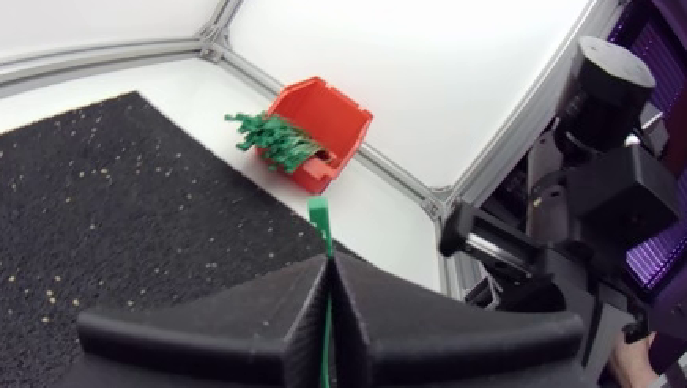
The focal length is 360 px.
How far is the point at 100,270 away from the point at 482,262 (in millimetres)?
284

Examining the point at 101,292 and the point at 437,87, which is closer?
the point at 101,292

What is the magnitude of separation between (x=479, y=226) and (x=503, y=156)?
674 millimetres

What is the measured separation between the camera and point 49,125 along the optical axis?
303mm

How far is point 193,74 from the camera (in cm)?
66.0

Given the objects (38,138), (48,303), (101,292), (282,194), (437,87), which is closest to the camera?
(48,303)

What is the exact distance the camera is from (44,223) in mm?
231

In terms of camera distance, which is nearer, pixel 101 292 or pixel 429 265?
pixel 101 292

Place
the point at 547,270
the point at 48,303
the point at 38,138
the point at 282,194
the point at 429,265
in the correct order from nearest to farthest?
the point at 547,270
the point at 48,303
the point at 38,138
the point at 282,194
the point at 429,265

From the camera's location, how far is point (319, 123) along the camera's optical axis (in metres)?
0.70

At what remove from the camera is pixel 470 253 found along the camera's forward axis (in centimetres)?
16.6

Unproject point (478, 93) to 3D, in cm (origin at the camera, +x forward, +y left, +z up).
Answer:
(74.9, -30.8, 22.2)

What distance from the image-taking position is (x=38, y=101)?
1.072 ft

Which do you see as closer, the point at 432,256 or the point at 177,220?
the point at 177,220

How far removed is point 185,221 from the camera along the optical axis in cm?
35.2

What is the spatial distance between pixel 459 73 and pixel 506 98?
12.7cm

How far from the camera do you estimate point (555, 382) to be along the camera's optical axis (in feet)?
0.12

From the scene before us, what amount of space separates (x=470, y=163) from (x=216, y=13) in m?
0.71

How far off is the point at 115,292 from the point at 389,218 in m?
0.52

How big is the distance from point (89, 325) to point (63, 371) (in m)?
0.23

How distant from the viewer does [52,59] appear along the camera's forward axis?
1.139 ft

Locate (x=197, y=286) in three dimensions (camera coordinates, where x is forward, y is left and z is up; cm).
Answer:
(30.3, 13.3, -8.7)

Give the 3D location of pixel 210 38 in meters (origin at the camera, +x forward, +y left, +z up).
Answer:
(0.747, 0.315, 0.365)
